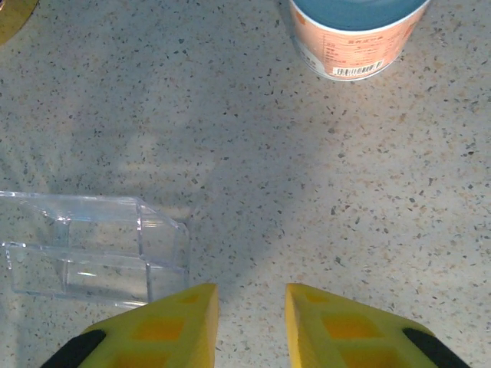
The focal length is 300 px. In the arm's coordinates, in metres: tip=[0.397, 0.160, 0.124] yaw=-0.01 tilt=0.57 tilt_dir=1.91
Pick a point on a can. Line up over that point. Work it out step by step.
Can: at (360, 46)
Going straight down, the gripper lands at: (286, 250)
Gap right in the image: about 0.044 m
Gap up in the image: about 0.108 m
Image right, in the arm's axes = (cos(yaw), sin(yaw)) = (cos(-0.01), sin(-0.01)) = (1.000, -0.010)
Image up, in the arm's axes = (-sin(yaw), cos(yaw)) = (0.010, 1.000)
Move = gap right * image right + gap up * image up = 0.044 * (1.000, -0.010) + 0.108 * (0.010, 1.000) = (0.045, 0.108) m
New position = tip + move = (0.397, 0.160) + (0.045, 0.108) = (0.442, 0.268) m
Length of the move = sqrt(0.045^2 + 0.108^2) = 0.117 m
Lined up to begin with (within 0.02 m)? 0.117 >= 0.02, so no
